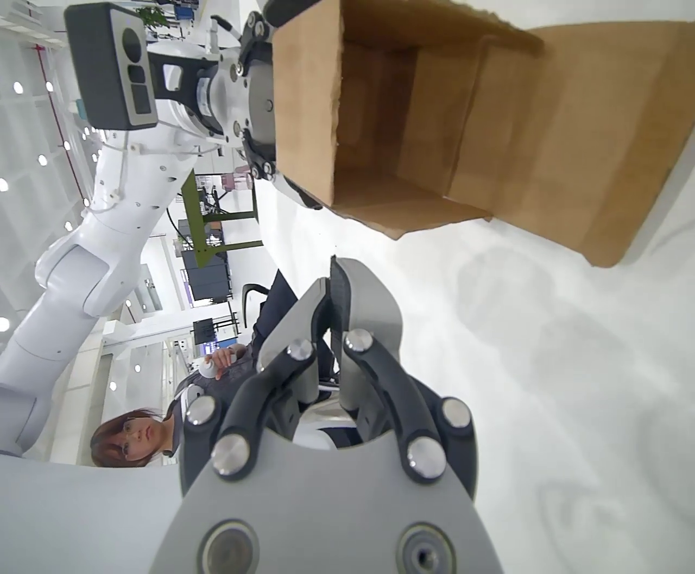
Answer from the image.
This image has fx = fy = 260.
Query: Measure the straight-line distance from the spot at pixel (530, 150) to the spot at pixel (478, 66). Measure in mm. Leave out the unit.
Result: 51
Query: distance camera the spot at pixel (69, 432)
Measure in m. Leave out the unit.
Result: 3.443
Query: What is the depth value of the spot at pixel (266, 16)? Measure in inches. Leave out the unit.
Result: 5.5
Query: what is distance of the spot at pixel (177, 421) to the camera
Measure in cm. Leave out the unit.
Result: 87.2
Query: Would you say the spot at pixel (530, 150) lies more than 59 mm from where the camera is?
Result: Yes
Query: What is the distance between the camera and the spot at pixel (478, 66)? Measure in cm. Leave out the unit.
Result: 11.8
